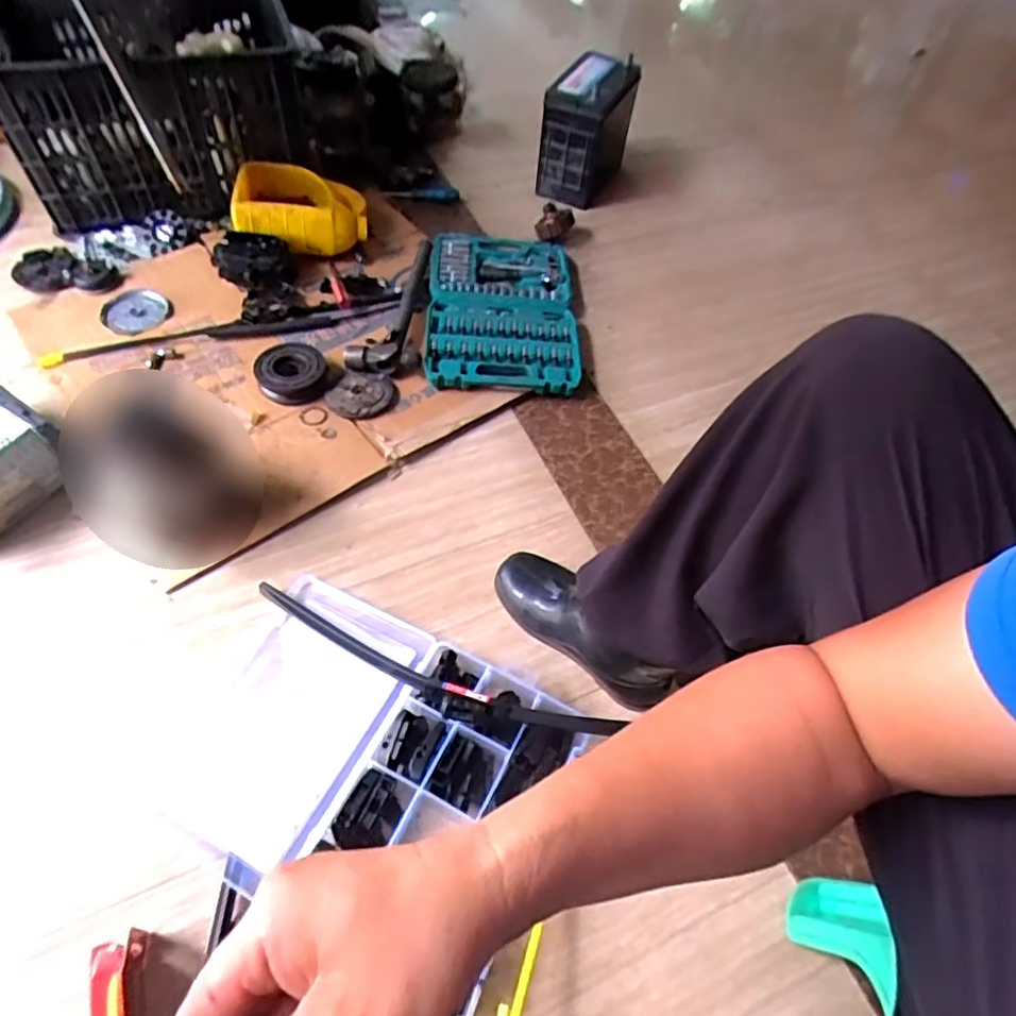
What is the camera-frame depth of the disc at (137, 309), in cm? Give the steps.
Edge pixels: (102, 324), (168, 298)
Real span across the line of sight: about 11.4 cm
Span in pixels = sqrt((168 - 102)^2 + (324 - 298)^2) = 71 px
Focal length: about 630 px
Depth = focal length * real span / span in pixels = 630 * 11.4 / 71 = 101.2 cm
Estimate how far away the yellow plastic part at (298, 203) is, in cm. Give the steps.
Edge pixels: (233, 185), (368, 236)
Real span across the line of sight: about 25.2 cm
Span in pixels = sqrt((368 - 233)^2 + (236 - 185)^2) = 144 px
Depth = focal length * real span / span in pixels = 630 * 25.2 / 144 = 110.2 cm
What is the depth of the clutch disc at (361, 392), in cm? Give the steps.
Edge pixels: (324, 395), (399, 395)
Real span across the line of sight: about 11.3 cm
Span in pixels = 399 - 324 = 75 px
Depth = focal length * real span / span in pixels = 630 * 11.3 / 75 = 94.9 cm
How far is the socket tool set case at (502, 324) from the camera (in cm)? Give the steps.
Edge pixels: (502, 238), (502, 387)
Real span across the line of sight: about 25.6 cm
Span in pixels = 387 - 238 = 149 px
Depth = focal length * real span / span in pixels = 630 * 25.6 / 149 = 108.2 cm
